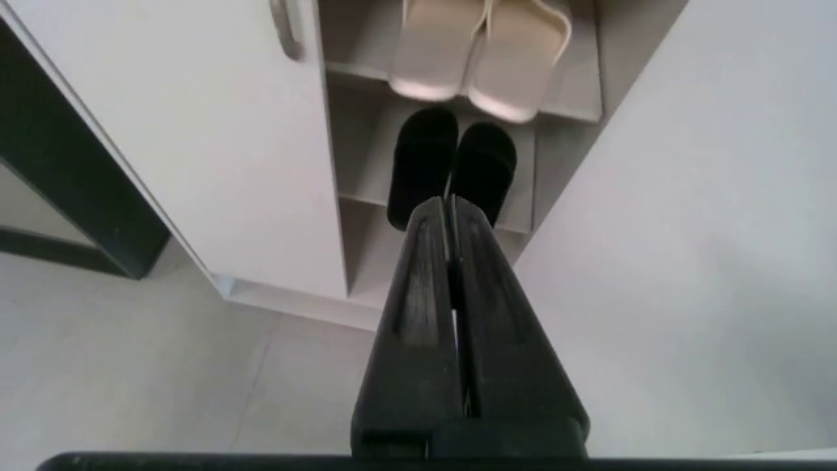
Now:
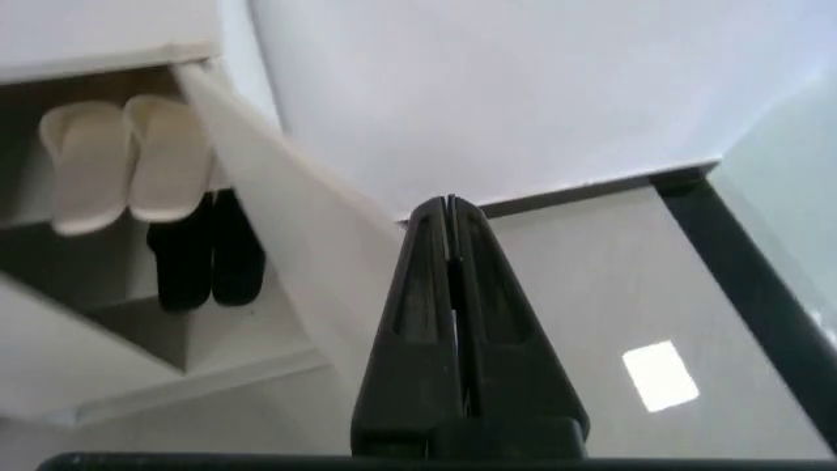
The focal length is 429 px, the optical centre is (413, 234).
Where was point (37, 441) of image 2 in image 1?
[197, 297]
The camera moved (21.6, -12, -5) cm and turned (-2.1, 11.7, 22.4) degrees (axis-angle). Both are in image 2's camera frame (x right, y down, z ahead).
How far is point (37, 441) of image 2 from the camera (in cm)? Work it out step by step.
Match in image 1: (197, 297)
Lens distortion: small
With the camera's turn undone = (197, 297) rotated by (2.1, -11.7, -22.4) degrees = (123, 393)
Disparity in x = 123 − 37 = 86 px
Pixels from centre = 123 − 413 = -290 px
Depth = (focal length × move right − pixels from centre × move ahead) / disparity = (429 × 21.6 − (-290) × (-5)) / 86 = (9266.4 − 1450) / 86 = 7816.4 / 86 = 90.9 cm
